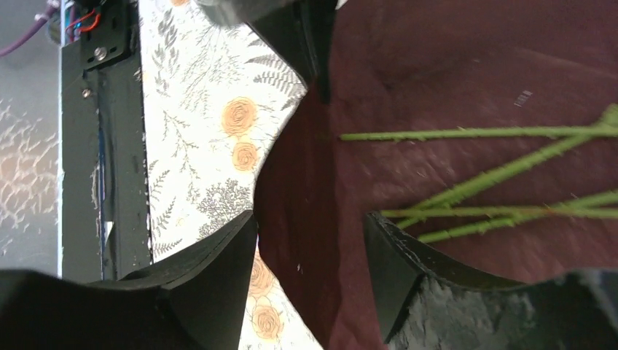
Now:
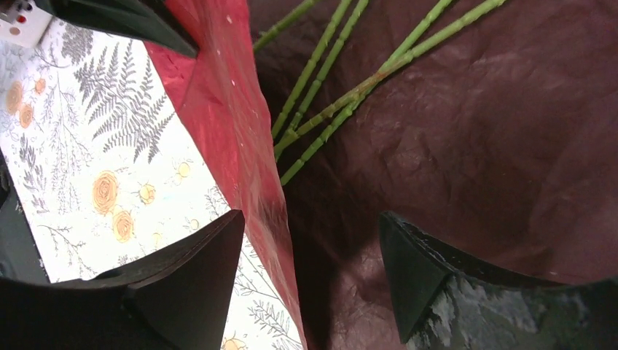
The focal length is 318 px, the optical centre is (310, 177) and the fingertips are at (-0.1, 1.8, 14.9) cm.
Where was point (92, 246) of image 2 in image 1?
[204, 154]
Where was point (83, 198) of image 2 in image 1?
[213, 108]
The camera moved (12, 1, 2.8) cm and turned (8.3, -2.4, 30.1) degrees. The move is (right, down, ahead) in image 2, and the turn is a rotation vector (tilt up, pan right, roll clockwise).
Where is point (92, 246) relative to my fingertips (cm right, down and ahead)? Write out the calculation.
In image 1: (204, 154)
Lens distortion: small
With the camera's turn undone = (204, 154) rotated by (-8.3, 2.4, -30.1) degrees = (231, 251)
Disparity in x = 231 − 92 = 139 px
Pixels from centre = 231 − 310 = -79 px
Depth = (focal length × move right − pixels from centre × move ahead) / disparity = (318 × 12 − (-79) × 2.8) / 139 = (3816 − (-221.2)) / 139 = 4037.2 / 139 = 29.0 cm
Right of the camera ≈ -20.1 cm
Down from the camera ≈ 6.5 cm
From the fingertips = (right, down, depth) − fingertips = (-20.1, 6.5, 29.0) − (-0.1, 1.8, 14.9) = (-20.0, 4.7, 14.1) cm
Between the fingers? no
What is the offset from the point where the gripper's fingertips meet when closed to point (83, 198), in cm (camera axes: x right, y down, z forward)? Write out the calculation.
In image 1: (213, 108)
Lens distortion: small
With the camera's turn undone = (213, 108) rotated by (-8.3, 2.4, -30.1) degrees = (218, 206)
Disparity in x = 218 − 83 = 135 px
Pixels from centre = 218 − 310 = -92 px
Depth = (focal length × move right − pixels from centre × move ahead) / disparity = (318 × 12 − (-92) × 2.8) / 135 = (3816 − (-257.6)) / 135 = 4073.6 / 135 = 30.2 cm
Right of the camera ≈ -21.8 cm
Down from the camera ≈ 2.1 cm
From the fingertips = (right, down, depth) − fingertips = (-21.8, 2.1, 30.2) − (-0.1, 1.8, 14.9) = (-21.7, 0.3, 15.3) cm
Between the fingers? no
